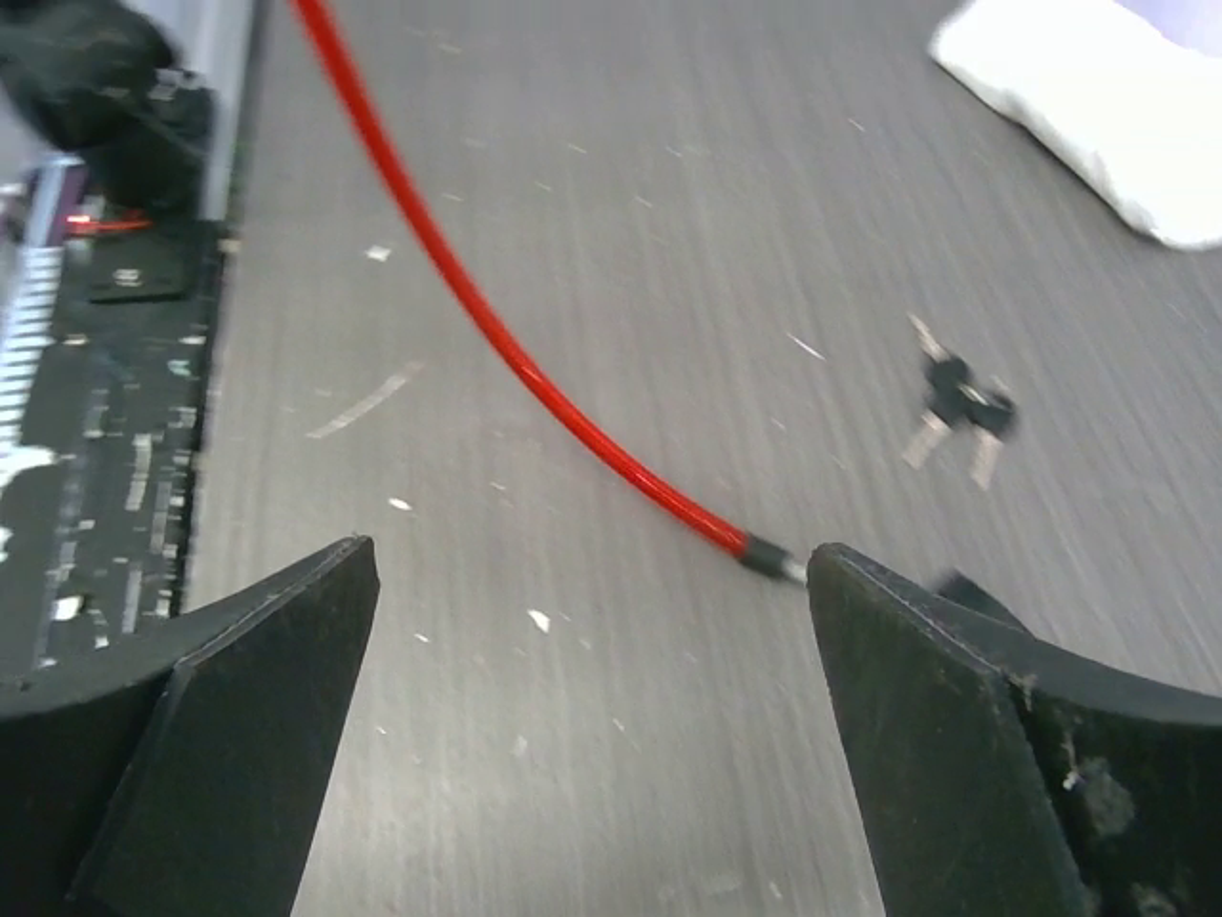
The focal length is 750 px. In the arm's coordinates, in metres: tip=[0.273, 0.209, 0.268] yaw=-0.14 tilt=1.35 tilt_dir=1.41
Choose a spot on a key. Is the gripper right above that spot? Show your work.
Key: pixel (995, 415)
Going straight down, the gripper lands at: (568, 735)
Error right in the image ≈ 0.256 m
Error up in the image ≈ 0.182 m
Image right, in the arm's axes = (cos(yaw), sin(yaw)) = (cos(-0.14), sin(-0.14)) = (0.990, -0.140)
Image up, in the arm's axes = (-sin(yaw), cos(yaw)) = (0.140, 0.990)
Move = error right × image right + error up × image up = 0.256 × (0.990, -0.140) + 0.182 × (0.140, 0.990) = (0.279, 0.144) m
New position = tip + move = (0.273, 0.209) + (0.279, 0.144) = (0.552, 0.353) m
Length of the move = √(0.279² + 0.144²) = 0.314 m
Lined up (within 0.02 m)? 0.314 ≥ 0.02, so no
